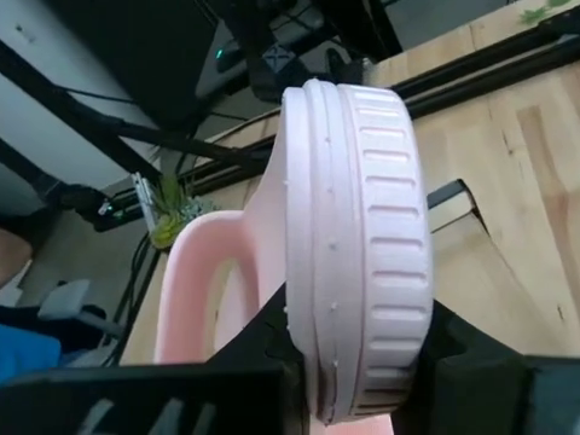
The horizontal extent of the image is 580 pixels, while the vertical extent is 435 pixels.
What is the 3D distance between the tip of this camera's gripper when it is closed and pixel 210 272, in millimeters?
102

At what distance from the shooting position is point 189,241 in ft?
0.624

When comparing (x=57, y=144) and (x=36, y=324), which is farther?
(x=57, y=144)

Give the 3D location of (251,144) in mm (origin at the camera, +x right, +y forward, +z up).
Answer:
(-71, 759, 140)

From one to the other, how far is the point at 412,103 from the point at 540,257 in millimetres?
300

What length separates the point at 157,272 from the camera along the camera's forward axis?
0.722m

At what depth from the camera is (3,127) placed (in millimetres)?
3140

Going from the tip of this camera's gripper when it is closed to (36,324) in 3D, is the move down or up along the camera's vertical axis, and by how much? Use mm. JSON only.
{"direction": "down", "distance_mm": 282}

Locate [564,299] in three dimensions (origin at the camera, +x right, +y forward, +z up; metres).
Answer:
(0.241, 0.328, -0.071)

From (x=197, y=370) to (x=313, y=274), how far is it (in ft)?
0.109

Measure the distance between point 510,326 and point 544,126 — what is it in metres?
0.244

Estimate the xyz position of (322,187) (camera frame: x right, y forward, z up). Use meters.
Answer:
(0.006, 0.070, 0.005)

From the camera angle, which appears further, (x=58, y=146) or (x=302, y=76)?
(x=58, y=146)

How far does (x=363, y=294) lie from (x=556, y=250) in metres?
0.375

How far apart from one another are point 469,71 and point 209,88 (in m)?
0.608

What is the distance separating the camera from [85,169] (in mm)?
3640

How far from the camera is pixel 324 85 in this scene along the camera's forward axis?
8.7 cm

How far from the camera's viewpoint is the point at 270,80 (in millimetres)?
556

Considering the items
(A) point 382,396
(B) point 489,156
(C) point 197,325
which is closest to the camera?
(A) point 382,396

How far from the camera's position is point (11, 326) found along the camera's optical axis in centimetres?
109.6

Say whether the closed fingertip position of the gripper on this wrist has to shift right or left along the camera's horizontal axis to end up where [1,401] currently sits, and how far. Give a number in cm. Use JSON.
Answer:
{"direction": "left", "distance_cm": 4.3}

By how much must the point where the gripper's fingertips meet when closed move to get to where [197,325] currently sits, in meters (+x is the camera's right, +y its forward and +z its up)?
(-0.060, 0.082, -0.033)

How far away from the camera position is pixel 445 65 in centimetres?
56.9

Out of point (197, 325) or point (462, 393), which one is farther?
point (197, 325)

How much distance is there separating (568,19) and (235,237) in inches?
21.60

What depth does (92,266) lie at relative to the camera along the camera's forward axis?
2965 mm

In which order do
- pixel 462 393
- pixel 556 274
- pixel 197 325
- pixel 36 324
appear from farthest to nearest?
pixel 36 324
pixel 556 274
pixel 197 325
pixel 462 393
